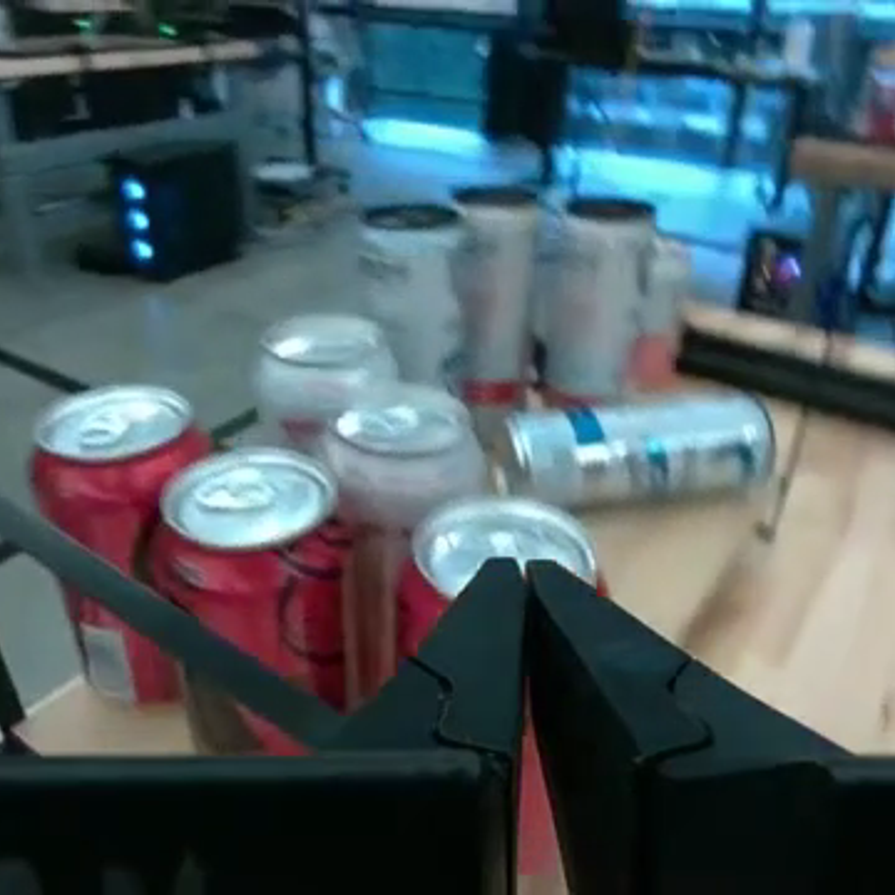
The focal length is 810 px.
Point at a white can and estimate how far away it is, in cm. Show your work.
Pixel: (406, 232)
Opposite edges: (367, 300), (456, 298)
Span in the image = √((456 - 367)² + (300 - 298)²) = 89 px
Real span ≈ 4.6 cm
Distance = focal length × real span / span in the image = 810 × 4.6 / 89 = 41.9 cm
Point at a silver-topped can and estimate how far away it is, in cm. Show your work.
Pixel: (682, 446)
Opposite edges: (635, 404), (644, 499)
Span in the image = √((644 - 635)² + (499 - 404)²) = 95 px
Real span ≈ 5.5 cm
Distance = focal length × real span / span in the image = 810 × 5.5 / 95 = 46.9 cm
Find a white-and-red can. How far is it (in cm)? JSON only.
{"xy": [120, 438], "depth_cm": 28.7}
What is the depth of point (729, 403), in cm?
48.4
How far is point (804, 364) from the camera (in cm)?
74.1
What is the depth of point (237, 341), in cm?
283.4
